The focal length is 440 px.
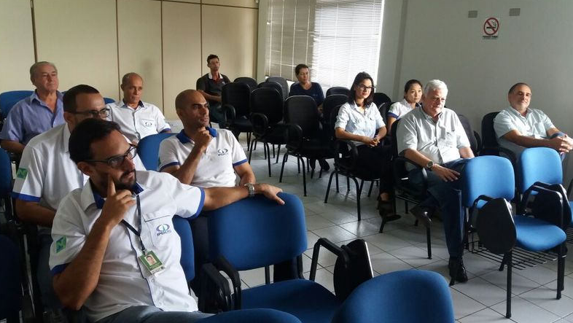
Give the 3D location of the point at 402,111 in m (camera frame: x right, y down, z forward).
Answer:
(1.19, -0.52, 4.54)

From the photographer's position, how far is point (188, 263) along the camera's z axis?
5.76ft

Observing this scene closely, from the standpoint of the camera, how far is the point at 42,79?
334cm

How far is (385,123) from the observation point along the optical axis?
4893mm

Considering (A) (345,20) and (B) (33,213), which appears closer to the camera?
(B) (33,213)

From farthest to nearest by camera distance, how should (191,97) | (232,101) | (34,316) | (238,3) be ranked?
(238,3), (232,101), (191,97), (34,316)

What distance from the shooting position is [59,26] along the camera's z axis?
23.8 ft

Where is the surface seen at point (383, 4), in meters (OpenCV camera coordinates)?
(1.30, -2.12, 5.96)

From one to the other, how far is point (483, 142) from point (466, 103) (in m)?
0.92

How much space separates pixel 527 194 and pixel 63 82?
723 cm

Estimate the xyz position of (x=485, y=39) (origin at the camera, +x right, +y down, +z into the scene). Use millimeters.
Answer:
(2119, -1301, 4706)

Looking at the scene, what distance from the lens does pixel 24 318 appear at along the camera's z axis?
1.54 m

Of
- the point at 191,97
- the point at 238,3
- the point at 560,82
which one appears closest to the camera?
the point at 191,97

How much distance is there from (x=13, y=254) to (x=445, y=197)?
2.56m

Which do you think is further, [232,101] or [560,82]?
[232,101]

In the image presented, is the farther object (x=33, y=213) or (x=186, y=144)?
(x=186, y=144)

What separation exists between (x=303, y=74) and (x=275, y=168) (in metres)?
1.51

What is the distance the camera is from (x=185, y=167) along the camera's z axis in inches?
93.1

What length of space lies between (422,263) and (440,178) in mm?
626

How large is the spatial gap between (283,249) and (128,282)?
71cm

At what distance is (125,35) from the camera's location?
25.9ft

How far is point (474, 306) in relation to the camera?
266 cm

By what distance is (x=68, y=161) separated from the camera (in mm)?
2108
